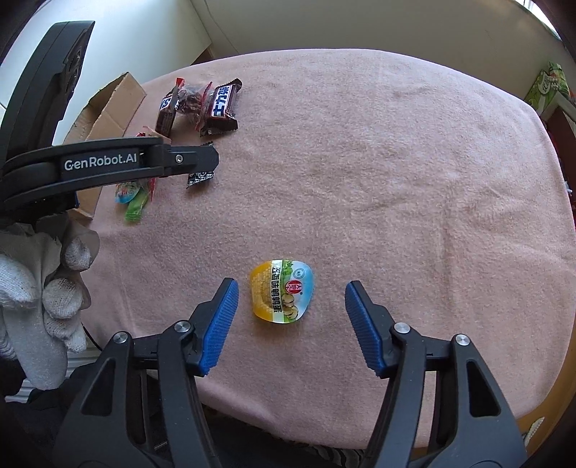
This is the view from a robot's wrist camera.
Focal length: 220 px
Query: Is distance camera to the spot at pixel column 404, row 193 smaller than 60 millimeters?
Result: No.
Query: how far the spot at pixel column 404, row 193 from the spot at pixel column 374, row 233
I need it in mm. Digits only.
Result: 40
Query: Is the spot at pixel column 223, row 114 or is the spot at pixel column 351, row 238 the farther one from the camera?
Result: spot at pixel column 223, row 114
